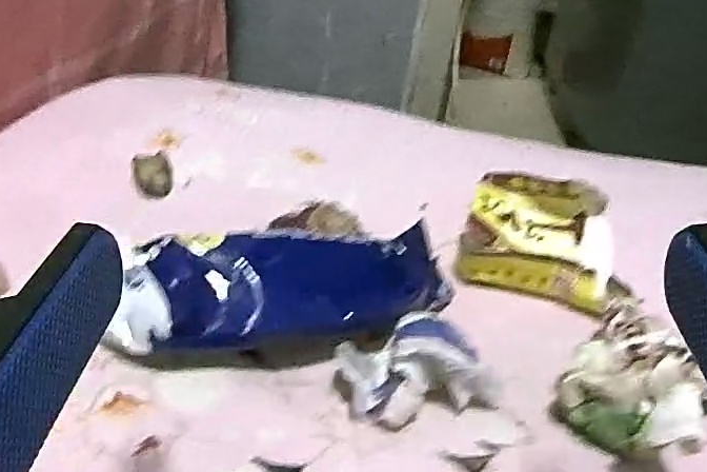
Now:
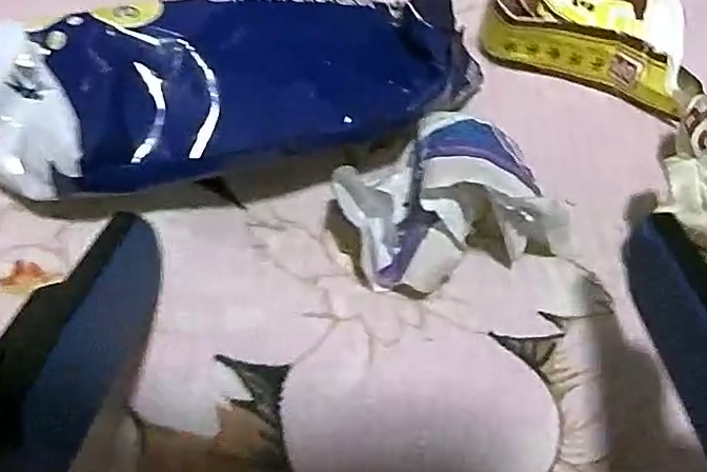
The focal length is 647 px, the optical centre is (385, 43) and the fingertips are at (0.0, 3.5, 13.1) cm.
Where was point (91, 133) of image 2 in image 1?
[177, 313]
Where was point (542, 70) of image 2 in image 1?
[500, 286]
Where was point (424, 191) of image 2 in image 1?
[394, 360]
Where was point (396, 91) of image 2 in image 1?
[383, 299]
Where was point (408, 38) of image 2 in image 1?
[394, 265]
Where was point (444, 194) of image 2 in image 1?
[404, 360]
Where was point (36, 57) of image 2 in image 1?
[140, 262]
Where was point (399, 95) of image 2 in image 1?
[385, 302]
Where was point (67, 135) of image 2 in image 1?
[162, 313]
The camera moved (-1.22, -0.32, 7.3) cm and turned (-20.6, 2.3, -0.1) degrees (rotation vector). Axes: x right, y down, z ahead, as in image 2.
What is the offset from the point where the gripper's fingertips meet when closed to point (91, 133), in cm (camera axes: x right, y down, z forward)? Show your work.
Same point in image 1: (177, 313)
Lens distortion: noticeable, but triangulation still works here
Without the rotation = (177, 313) rotated by (20.6, -2.3, 0.1) degrees = (165, 68)
Parallax in x = 165 - 91 = 74 px
Pixels from centre = 165 - 385 = -220 px
Depth = (focal length · move right - pixels from centre · move ahead) / parallax = (647 · (-1.22) - (-220) · 7.3) / 74 = (-789.34 - (-1606)) / 74 = 816.66 / 74 = 11.0 cm
Right of the camera ≈ -5.5 cm
Down from the camera ≈ 1.7 cm
From the fingertips = (right, down, depth) - fingertips = (-5.5, 1.7, 11.0) - (0.0, 3.5, 13.1) = (-5.5, -1.8, -2.1) cm
Would closing now pinch that exact spot? no
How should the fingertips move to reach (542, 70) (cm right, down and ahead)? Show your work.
Same point in image 1: (500, 286)
Lens distortion: too large to triangulate
Depth ≈ 19.8 cm
Right of the camera = (x - centre x) · depth / focal length = (542 - 385) · 19.8 / 647 = 4.8 cm
Down from the camera = (y - centre y) · depth / focal length = (70 - 43) · 19.8 / 647 = 0.8 cm
From the fingertips = (right, down, depth) - fingertips = (4.8, 0.8, 19.8) - (0.0, 3.5, 13.1) = (4.8, -2.7, 6.7) cm
Would closing now pinch that exact spot? no
